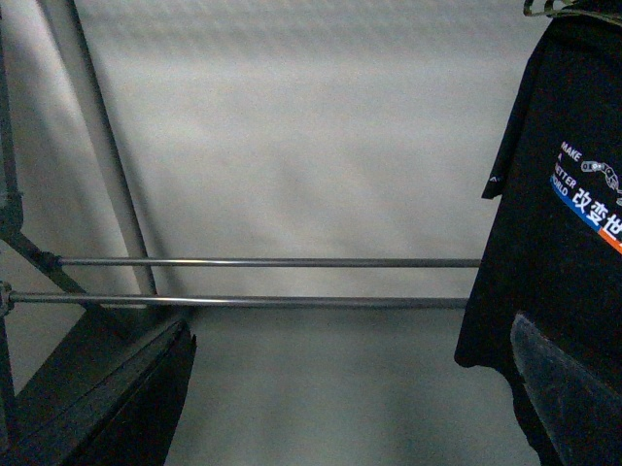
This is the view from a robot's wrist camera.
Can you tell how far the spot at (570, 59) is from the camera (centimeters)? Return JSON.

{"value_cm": 59.7}

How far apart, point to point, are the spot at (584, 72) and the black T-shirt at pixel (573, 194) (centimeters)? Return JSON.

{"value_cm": 18.9}

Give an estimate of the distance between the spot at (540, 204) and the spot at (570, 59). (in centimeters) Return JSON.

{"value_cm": 25.1}

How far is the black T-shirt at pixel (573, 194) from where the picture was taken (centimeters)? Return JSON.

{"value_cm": 63.6}

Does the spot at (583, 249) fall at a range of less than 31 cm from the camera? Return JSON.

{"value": false}

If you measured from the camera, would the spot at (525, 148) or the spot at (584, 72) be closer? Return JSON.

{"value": "spot at (584, 72)"}

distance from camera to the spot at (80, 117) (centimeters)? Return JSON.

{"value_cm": 115.1}

